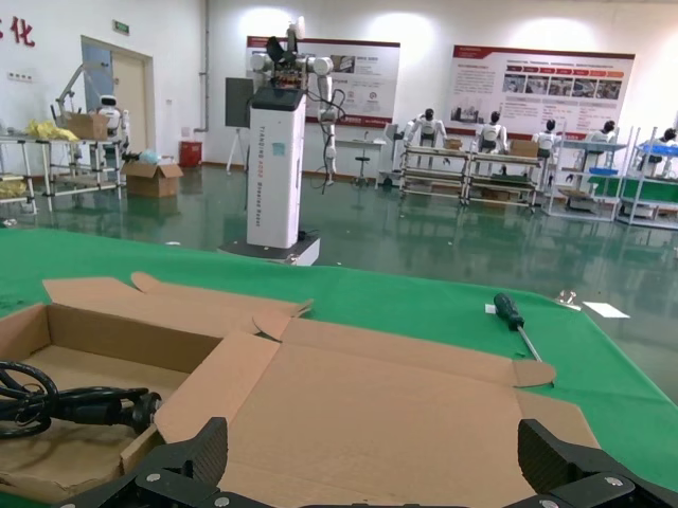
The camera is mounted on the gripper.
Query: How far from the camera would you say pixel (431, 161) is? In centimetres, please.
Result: approx. 591.5cm
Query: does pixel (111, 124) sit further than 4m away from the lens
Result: yes
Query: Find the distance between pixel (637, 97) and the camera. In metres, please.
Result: approx. 5.650m
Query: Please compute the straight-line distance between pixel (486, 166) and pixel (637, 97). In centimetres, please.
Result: approx. 226.2cm
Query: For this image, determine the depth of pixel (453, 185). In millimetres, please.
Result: approx. 5939mm
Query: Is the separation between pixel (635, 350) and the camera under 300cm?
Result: yes
